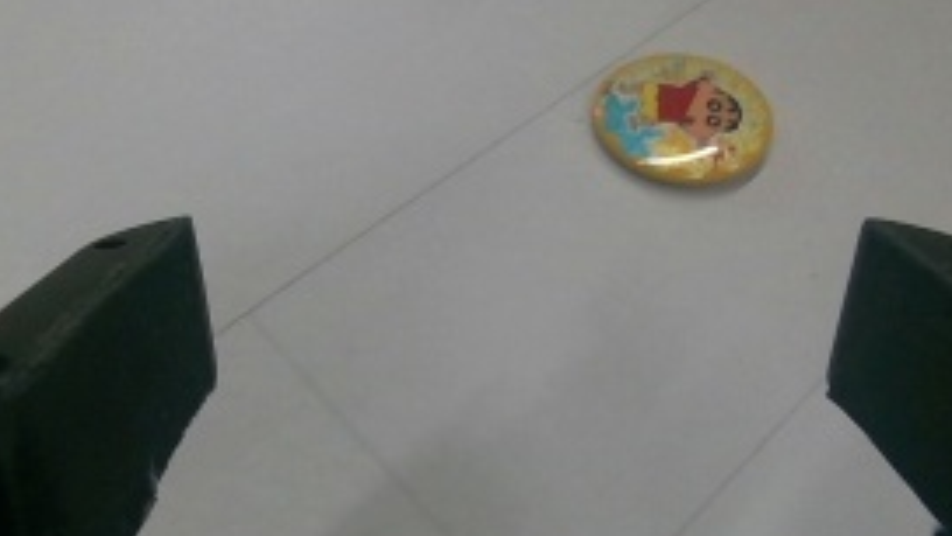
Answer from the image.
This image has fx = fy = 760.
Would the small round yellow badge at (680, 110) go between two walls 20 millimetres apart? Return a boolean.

false

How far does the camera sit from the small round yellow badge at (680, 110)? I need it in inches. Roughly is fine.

Estimated at 7 inches.

